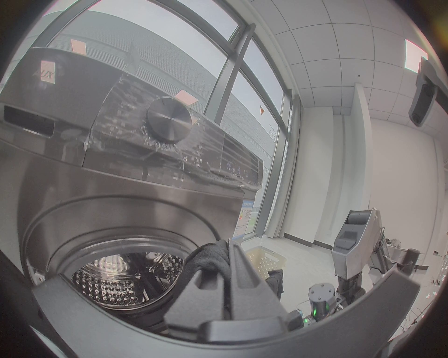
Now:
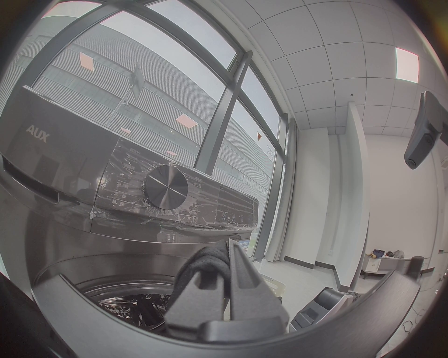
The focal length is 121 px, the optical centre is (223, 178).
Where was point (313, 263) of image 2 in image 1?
[311, 241]
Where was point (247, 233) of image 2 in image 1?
[252, 193]
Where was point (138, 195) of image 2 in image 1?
[139, 124]
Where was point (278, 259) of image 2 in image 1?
[277, 236]
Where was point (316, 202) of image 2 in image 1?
[317, 181]
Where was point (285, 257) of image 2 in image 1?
[284, 234]
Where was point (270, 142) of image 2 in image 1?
[273, 117]
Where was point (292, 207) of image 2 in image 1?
[293, 185]
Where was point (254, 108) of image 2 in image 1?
[257, 81]
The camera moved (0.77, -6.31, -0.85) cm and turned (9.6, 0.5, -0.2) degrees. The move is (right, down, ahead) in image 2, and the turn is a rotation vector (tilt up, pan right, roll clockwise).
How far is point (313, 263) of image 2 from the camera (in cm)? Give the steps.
Same point in image 1: (311, 241)
Lens distortion: too large to triangulate
Estimated depth ≈ 158.9 cm
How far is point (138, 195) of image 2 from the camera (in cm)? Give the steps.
Same point in image 1: (139, 124)
Lens distortion: too large to triangulate
Estimated depth ≈ 13.1 cm
